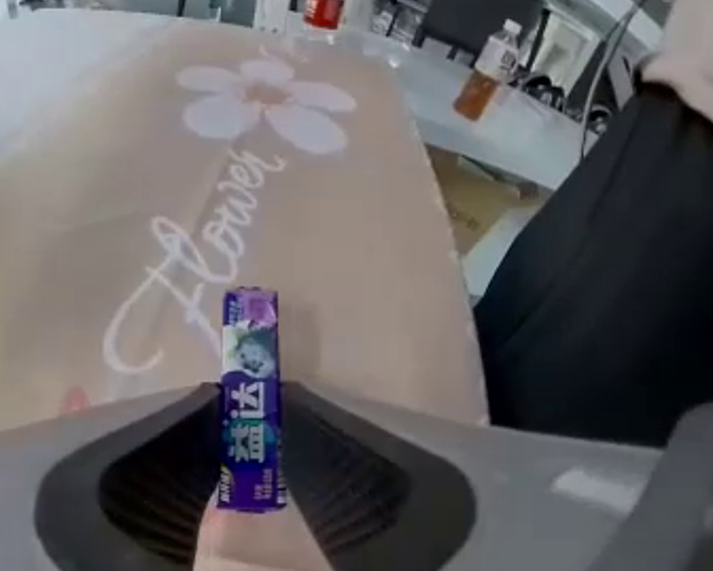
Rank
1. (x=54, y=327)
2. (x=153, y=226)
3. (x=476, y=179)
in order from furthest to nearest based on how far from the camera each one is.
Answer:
1. (x=476, y=179)
2. (x=153, y=226)
3. (x=54, y=327)

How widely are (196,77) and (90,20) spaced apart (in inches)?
10.81

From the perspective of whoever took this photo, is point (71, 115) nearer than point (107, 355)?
No

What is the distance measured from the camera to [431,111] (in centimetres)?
62.0

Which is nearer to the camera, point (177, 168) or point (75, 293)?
point (75, 293)

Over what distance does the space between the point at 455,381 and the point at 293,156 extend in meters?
0.17

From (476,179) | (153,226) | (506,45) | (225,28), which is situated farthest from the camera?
(476,179)

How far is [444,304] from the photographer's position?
194mm

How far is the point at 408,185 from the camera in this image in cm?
24.4

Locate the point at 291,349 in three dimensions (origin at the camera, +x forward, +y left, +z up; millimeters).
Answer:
(145, 28, -30)

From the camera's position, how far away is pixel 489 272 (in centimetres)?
111.3

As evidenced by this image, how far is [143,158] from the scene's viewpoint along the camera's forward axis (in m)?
0.16

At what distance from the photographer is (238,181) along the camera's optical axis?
0.599 ft

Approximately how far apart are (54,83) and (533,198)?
101.7cm

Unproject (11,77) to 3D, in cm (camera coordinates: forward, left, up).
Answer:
(14.6, 31.8, 19.4)

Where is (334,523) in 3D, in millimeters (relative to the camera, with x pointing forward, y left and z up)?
(98, 3, -78)

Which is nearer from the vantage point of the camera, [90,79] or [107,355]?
[107,355]

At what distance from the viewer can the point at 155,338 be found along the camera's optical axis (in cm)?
11.9

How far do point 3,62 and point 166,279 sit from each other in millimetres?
357

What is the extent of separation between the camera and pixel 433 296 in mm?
195

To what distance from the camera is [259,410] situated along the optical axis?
11.0 cm

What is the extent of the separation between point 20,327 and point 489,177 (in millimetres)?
927

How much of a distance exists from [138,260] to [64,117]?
6.17 inches
